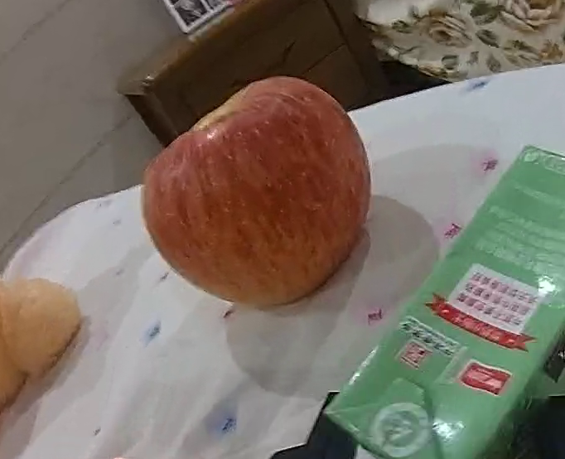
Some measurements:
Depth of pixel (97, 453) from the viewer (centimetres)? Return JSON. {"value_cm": 21.8}
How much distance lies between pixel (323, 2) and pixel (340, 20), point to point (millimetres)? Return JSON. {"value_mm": 65}
